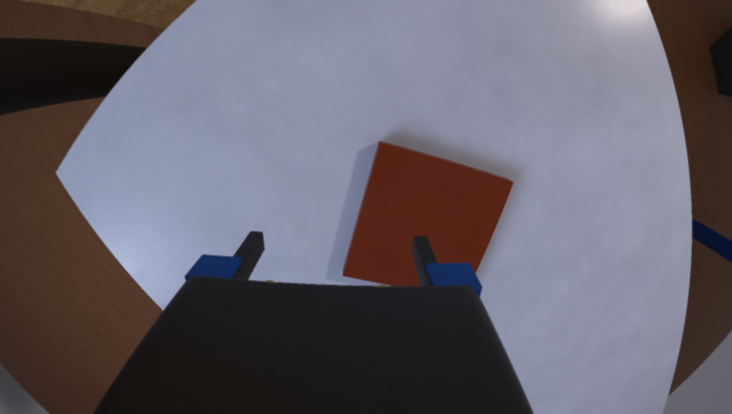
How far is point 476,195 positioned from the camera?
21.8 centimetres

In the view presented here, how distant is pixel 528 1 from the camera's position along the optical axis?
0.18 metres

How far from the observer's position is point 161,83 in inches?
7.32

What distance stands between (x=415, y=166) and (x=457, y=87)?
2.38 inches

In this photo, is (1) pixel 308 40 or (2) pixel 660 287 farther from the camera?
(2) pixel 660 287

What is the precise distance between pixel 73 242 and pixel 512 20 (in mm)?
1897

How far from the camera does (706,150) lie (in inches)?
46.74

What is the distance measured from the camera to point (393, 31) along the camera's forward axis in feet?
0.61

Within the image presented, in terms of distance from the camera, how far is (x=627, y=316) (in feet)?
0.97

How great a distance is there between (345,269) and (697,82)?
2157 millimetres

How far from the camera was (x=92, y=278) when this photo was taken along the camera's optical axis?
1.25 m

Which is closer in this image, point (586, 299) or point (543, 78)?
point (543, 78)

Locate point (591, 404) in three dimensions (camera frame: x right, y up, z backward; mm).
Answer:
(361, -317, -366)

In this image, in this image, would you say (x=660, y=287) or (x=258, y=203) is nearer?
(x=258, y=203)

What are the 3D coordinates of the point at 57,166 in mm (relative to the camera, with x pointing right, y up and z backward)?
(-1456, 193, -1042)

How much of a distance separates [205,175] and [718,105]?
252.9 cm

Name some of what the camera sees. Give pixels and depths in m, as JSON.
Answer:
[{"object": "tile", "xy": [425, 209], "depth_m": 0.220}]

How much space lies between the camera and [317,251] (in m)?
0.24
